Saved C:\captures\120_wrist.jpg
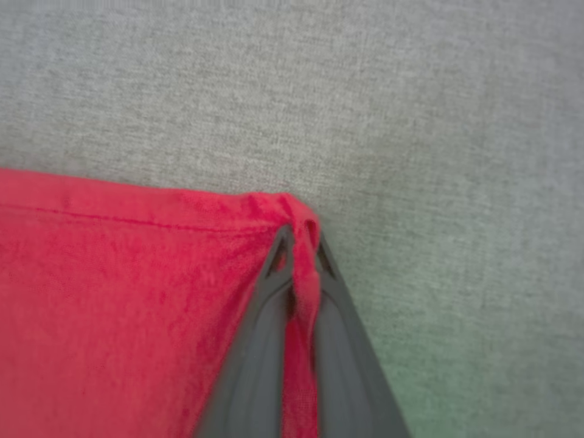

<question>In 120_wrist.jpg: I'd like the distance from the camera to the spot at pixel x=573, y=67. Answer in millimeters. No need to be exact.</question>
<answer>105 millimetres.</answer>
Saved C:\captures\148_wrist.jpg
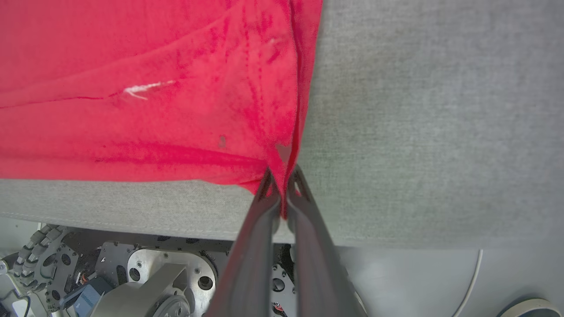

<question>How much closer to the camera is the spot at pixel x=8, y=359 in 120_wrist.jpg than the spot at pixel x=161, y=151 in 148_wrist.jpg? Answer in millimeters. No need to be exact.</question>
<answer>34 millimetres.</answer>
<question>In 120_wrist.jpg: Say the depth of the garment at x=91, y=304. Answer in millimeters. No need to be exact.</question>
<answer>92 millimetres.</answer>
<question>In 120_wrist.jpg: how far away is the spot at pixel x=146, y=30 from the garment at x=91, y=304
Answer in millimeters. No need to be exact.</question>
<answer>97 millimetres.</answer>
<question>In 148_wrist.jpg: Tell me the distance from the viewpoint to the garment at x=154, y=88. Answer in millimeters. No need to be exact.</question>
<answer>112 millimetres.</answer>
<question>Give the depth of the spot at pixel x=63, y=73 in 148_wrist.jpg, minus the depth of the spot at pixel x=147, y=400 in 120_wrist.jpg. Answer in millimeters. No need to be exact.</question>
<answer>26 millimetres.</answer>
